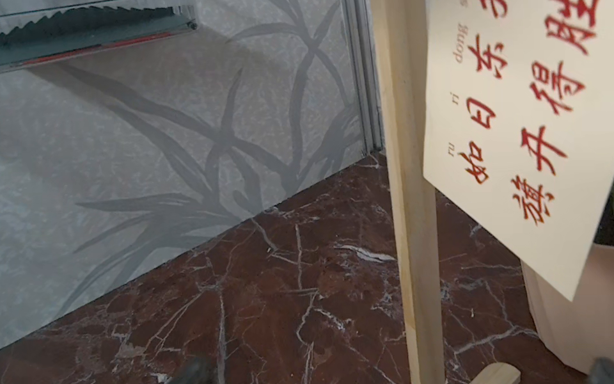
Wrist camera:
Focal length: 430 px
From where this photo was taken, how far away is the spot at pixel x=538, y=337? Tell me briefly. The spot at pixel x=538, y=337 lies at roughly 0.474 m from the camera.
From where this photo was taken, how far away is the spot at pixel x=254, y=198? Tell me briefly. The spot at pixel x=254, y=198 lies at roughly 0.861 m from the camera.
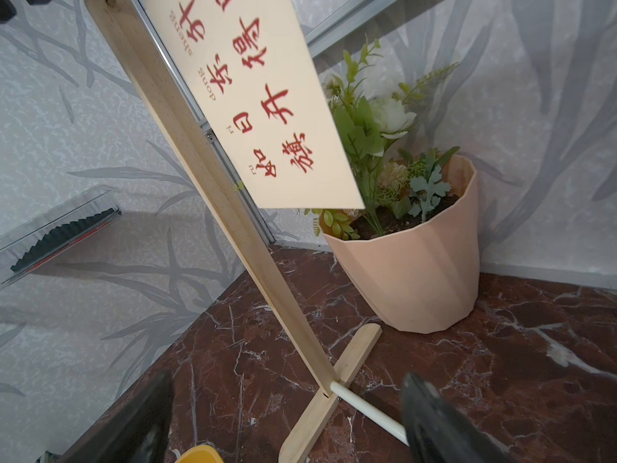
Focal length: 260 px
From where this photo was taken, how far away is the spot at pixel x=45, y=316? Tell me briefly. The spot at pixel x=45, y=316 lies at roughly 0.522 m from the camera.
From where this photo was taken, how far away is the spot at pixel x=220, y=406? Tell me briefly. The spot at pixel x=220, y=406 lies at roughly 0.436 m from the camera.
